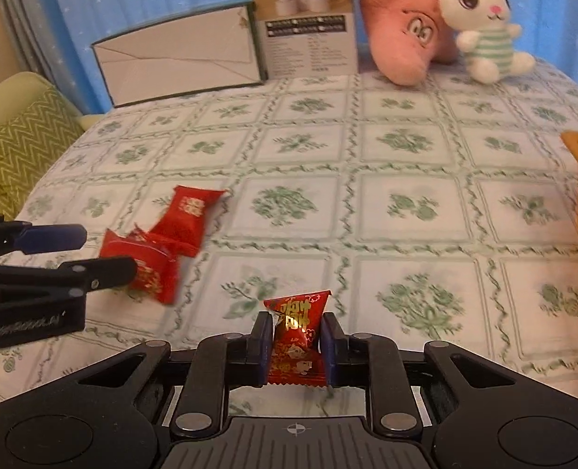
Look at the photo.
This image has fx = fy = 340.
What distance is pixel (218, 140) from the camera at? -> 36.5 centimeters from the camera.
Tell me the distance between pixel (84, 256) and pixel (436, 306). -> Straight line: 28.4 centimeters.
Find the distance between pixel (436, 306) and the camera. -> Looks like 19.3 centimeters.
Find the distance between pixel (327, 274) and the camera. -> The camera is 22.5 centimeters from pixel (327, 274).
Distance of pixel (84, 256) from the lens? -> Somewhere near 27.6 centimeters.
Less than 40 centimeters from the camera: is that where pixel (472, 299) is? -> yes
